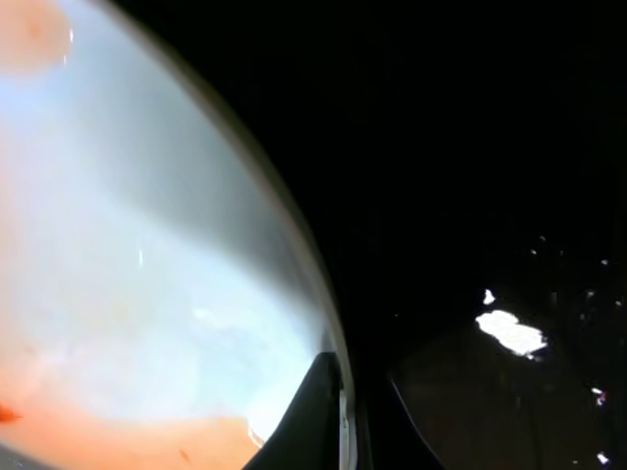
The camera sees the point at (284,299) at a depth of 0.098 meters.
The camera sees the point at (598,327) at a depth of 0.079 meters.
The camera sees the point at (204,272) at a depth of 0.101 meters.
